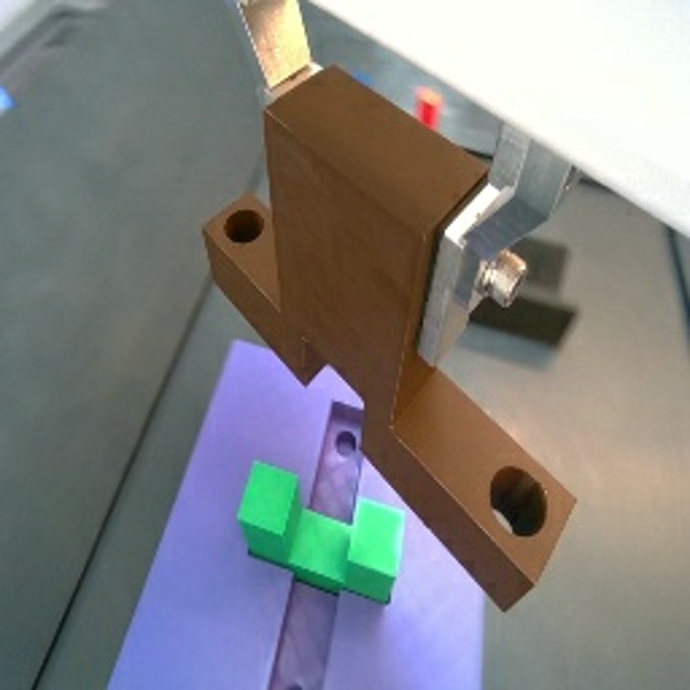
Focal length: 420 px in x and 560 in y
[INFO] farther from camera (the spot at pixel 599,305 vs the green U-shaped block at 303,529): The spot at pixel 599,305
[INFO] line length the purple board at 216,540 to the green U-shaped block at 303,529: 6.4 centimeters
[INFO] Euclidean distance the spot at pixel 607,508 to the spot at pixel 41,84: 58.5 centimeters
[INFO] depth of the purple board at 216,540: 30.5 centimeters
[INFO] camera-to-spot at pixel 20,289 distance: 33.8 centimeters
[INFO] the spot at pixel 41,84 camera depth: 37.7 centimeters
